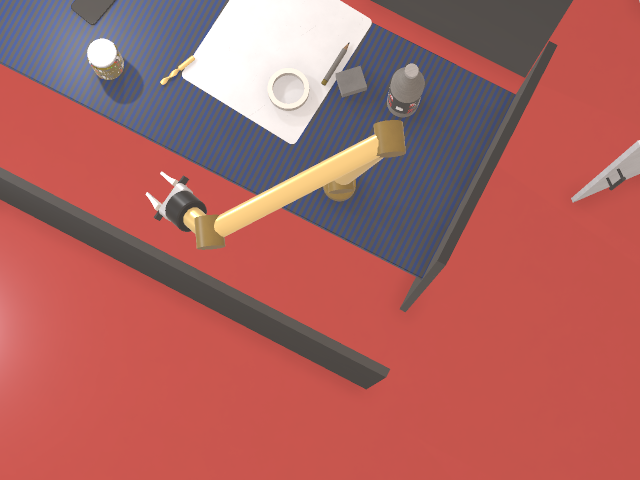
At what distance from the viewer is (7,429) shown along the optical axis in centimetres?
398.2

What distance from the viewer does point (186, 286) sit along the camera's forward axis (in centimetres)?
348.9

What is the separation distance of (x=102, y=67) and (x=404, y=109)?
2.326ft

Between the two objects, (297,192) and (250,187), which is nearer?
(297,192)

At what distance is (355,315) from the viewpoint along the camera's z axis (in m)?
4.032

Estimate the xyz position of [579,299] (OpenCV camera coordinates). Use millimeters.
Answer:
(758, 174, 4042)

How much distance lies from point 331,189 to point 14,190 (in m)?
0.736

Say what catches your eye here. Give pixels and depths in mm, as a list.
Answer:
- marker (335, 65): 3319 mm
- block (351, 81): 3292 mm

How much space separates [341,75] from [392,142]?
57.0 centimetres

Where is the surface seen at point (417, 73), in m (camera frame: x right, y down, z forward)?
(0.213, -0.364, 3.022)

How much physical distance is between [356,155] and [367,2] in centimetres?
147.1

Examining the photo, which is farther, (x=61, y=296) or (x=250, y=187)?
(x=61, y=296)

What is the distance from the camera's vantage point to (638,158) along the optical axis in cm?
355.5

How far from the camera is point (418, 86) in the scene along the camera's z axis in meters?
3.107

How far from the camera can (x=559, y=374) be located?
4.013m

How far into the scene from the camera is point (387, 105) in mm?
3316

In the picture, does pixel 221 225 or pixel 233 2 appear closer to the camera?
pixel 221 225

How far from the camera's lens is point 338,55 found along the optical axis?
3.324 m
